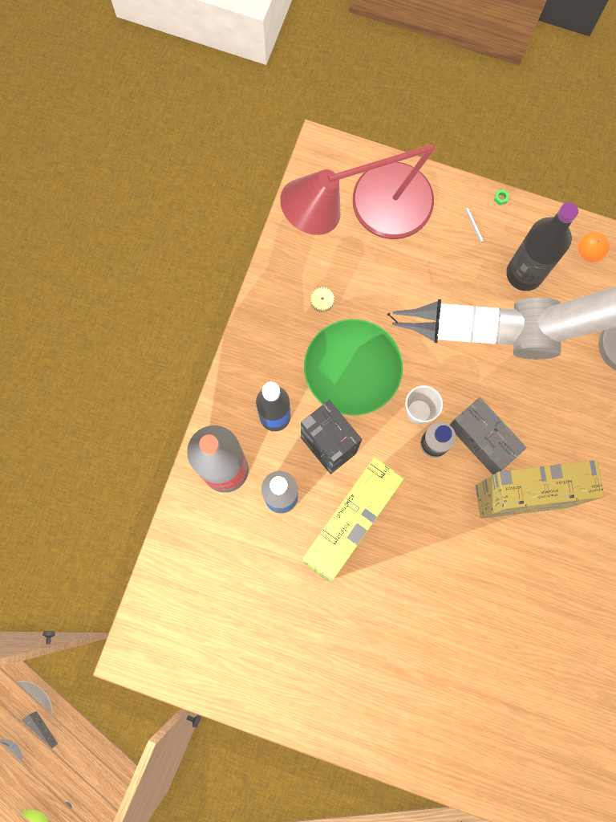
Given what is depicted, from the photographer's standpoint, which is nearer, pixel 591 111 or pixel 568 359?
pixel 568 359

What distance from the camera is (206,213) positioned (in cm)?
272.4

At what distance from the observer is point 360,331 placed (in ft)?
5.684

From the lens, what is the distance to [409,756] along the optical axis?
1.607 meters

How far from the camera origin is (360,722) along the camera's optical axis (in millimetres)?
1618

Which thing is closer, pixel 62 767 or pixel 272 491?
pixel 272 491

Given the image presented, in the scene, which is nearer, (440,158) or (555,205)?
(555,205)

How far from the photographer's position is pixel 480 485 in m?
1.658

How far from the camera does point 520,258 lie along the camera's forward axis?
167.7cm

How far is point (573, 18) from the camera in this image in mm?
2789

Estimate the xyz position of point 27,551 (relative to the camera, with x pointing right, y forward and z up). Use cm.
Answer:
(-79.2, 252.5, -39.6)

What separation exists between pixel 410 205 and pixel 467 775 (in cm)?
108.6

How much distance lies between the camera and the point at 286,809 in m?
2.397

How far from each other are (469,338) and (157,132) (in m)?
1.554

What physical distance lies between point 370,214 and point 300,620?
80.3 cm

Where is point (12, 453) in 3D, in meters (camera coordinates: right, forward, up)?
(-0.853, 2.578, -0.124)

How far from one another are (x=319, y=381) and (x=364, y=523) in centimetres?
41.8

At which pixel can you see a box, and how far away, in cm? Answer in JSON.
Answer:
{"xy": [539, 489], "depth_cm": 149.0}
